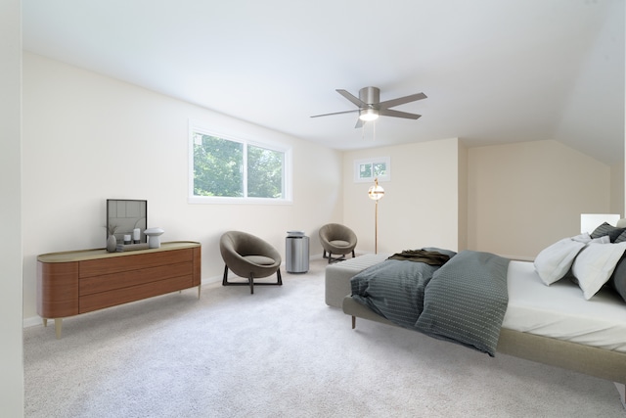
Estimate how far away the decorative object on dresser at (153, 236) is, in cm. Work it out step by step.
Endpoints: (153, 227), (153, 248)
Physical span ≈ 24.2 cm
Apparent span = 248 - 227 = 21 px
Focal length ≈ 280 px
Distance from the camera = focal length * physical span / apparent span = 280 * 24.2 / 21 = 322.7 cm
